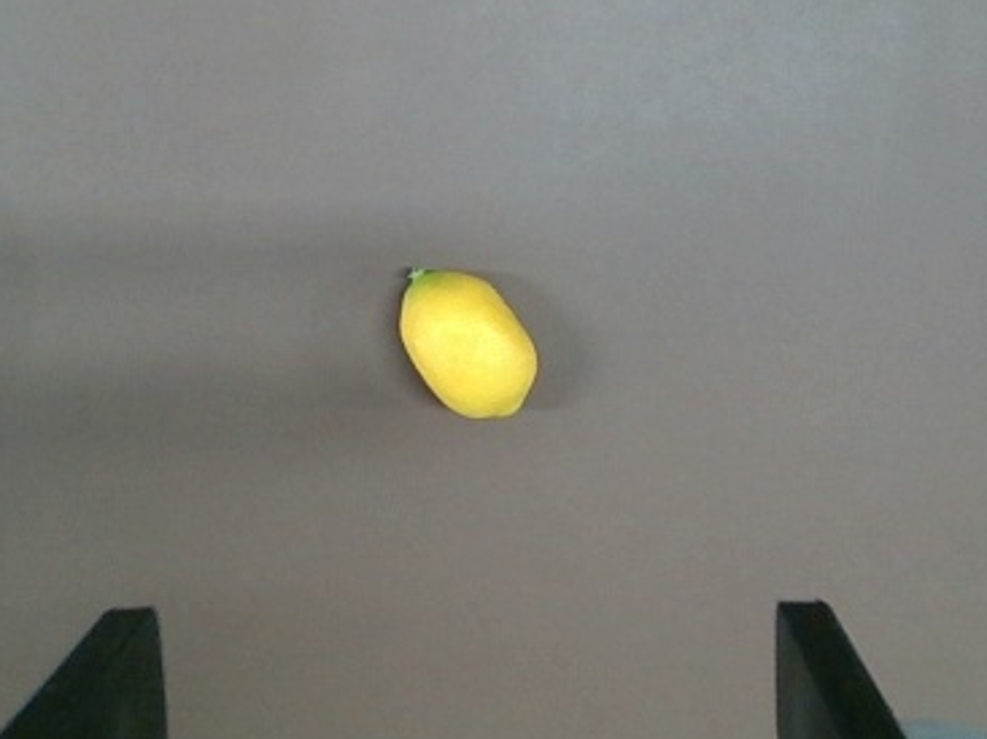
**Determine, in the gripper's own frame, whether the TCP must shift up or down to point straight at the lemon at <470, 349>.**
down

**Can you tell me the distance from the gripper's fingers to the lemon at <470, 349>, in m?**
0.384

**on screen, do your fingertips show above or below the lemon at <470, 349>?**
below

